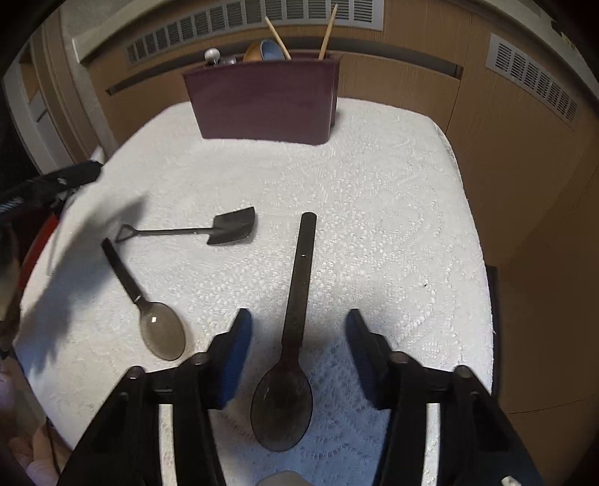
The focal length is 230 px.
- Does the spot at pixel (147, 252) lie farther from the camera than the spot at pixel (474, 354)?
- yes
- Could you estimate how much farther the spot at pixel (465, 156) is from the camera than the spot at pixel (410, 189)? Answer in a sentence.
- Relative to the spot at pixel (410, 189), the spot at pixel (465, 156) is further back by 0.155 m.
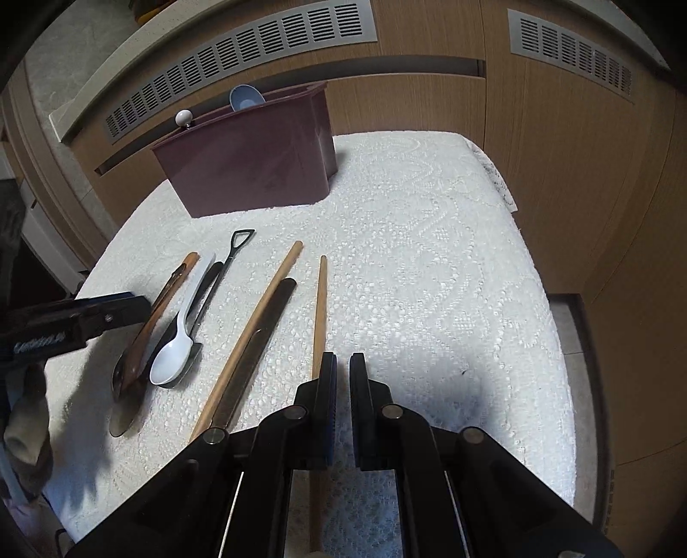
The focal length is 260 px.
- Does the spot at pixel (205, 363) lie farther from the camera than the spot at pixel (342, 472)?
- yes
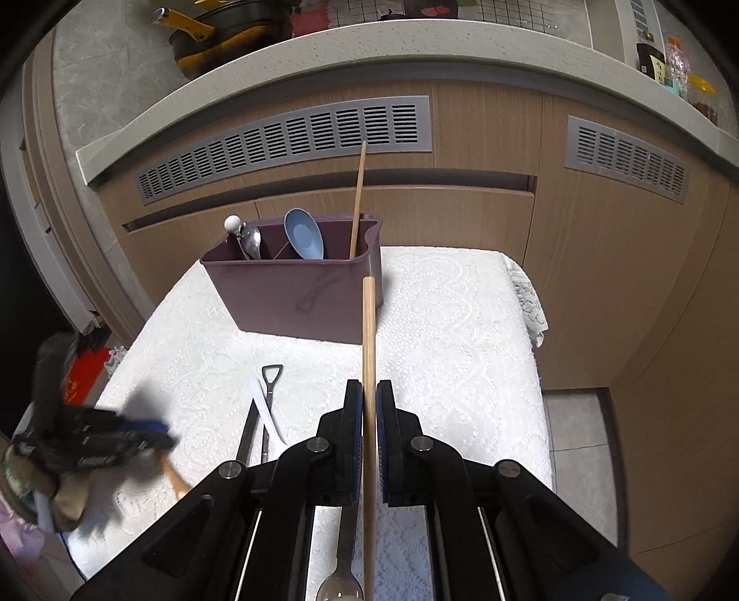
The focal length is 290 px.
- Does the spot at pixel (467, 442) lie farther from the camera than the spot at pixel (585, 214)?
- no
